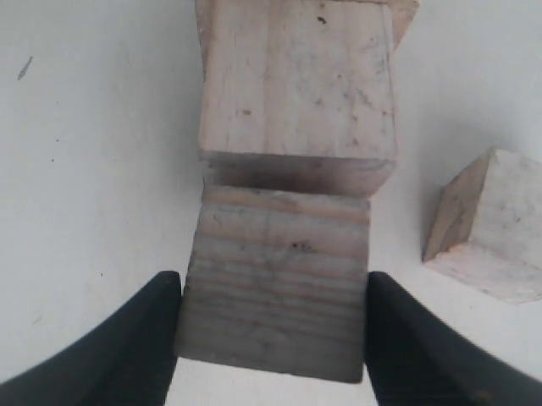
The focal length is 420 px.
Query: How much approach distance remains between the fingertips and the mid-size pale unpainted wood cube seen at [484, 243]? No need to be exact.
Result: 2 centimeters
